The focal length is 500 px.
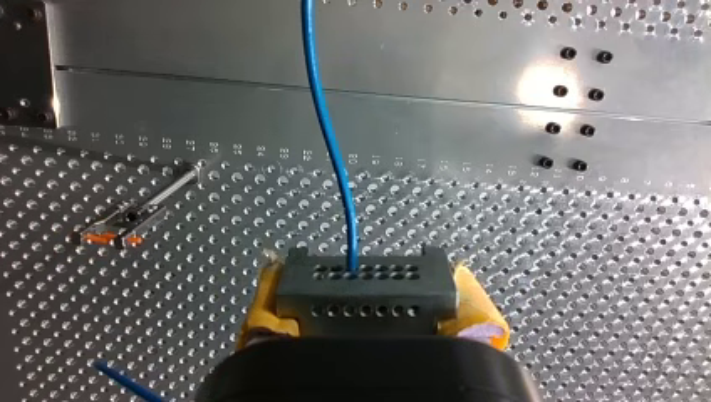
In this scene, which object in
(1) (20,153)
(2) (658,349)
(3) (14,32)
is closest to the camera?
(3) (14,32)

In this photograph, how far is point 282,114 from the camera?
0.43 m

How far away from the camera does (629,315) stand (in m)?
0.49

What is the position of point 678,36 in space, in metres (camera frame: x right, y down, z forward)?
(0.260, -0.145, 0.409)

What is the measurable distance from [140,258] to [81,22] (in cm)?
20.5

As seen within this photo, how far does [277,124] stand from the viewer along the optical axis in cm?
43.0

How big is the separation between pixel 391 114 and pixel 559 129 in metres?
0.14

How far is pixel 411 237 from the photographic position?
464 millimetres

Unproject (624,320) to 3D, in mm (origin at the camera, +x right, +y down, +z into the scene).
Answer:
(258, 102, 491)

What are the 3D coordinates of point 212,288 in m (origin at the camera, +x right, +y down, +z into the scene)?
(-0.137, 0.070, 0.477)

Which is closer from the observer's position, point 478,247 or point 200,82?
point 200,82

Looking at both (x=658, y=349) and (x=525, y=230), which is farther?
(x=658, y=349)

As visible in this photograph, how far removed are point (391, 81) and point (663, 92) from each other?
227mm

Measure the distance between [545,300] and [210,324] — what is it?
0.32 metres

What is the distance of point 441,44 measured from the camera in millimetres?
410

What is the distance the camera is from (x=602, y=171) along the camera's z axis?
444 mm

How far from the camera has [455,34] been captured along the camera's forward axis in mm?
408

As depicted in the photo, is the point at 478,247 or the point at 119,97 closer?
the point at 119,97

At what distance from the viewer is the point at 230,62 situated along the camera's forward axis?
0.41 metres

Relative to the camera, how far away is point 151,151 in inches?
17.18

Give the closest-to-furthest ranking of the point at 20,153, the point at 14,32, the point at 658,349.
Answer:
the point at 14,32
the point at 20,153
the point at 658,349

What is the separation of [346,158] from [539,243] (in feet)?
0.64

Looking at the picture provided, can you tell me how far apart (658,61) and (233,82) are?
35.0 centimetres
